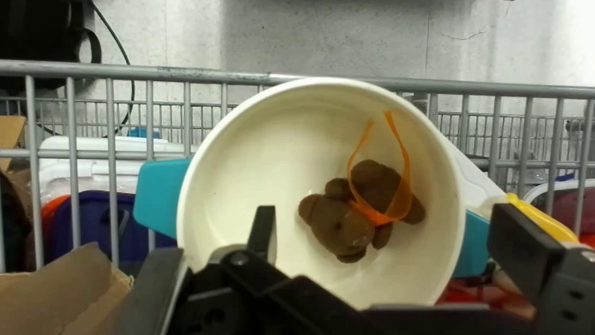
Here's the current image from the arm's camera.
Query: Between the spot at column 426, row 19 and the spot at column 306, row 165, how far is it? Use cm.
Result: 86.2 cm
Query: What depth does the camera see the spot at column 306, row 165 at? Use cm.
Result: 20.4 cm
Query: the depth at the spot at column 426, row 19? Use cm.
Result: 93.2 cm
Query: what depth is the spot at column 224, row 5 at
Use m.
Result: 0.901 m
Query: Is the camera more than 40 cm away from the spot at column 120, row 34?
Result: Yes
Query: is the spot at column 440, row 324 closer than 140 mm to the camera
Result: Yes
